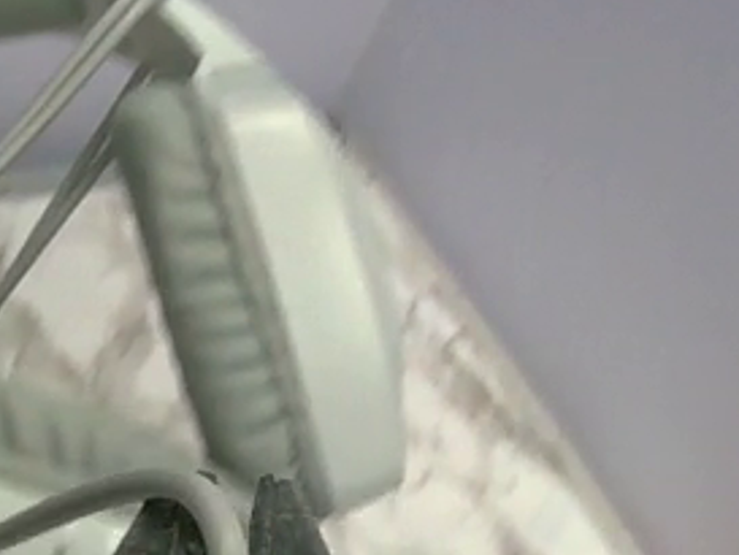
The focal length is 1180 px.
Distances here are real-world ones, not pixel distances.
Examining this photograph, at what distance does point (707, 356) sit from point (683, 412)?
4.5 cm

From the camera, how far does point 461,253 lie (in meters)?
0.94

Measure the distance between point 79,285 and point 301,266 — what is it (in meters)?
0.54

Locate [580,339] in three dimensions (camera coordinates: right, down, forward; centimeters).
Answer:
(14.9, 4.6, 85.4)

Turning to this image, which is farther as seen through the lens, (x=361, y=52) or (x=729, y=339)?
(x=361, y=52)

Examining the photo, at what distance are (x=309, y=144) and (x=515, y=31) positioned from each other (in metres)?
0.61

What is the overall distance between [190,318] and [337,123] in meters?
0.78

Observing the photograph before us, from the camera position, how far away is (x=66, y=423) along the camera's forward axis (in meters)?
0.26

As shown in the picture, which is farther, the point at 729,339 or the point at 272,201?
the point at 729,339

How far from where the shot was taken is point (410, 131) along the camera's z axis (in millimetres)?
965

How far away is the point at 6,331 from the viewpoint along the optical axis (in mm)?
729

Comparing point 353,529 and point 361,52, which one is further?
point 361,52

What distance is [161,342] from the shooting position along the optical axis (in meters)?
0.78

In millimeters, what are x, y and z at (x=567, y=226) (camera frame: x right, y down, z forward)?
(137, -35, 847)

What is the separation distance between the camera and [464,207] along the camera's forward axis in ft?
3.05

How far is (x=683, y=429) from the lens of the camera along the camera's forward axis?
792 millimetres

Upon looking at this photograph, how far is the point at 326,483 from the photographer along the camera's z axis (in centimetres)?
26.5
